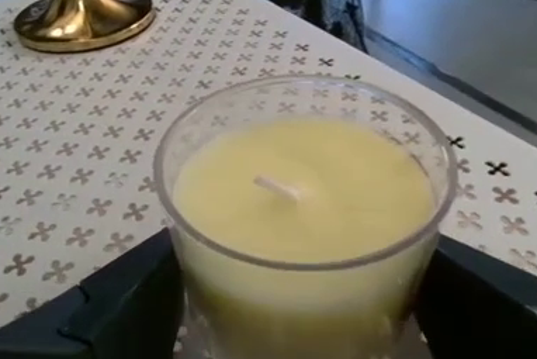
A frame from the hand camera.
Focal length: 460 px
the brass candlestick at x=87, y=17 depth along approach from fingertips: 12 centimeters
the brass candlestick at x=87, y=17 L-R distance from jaws: Left 9 centimeters
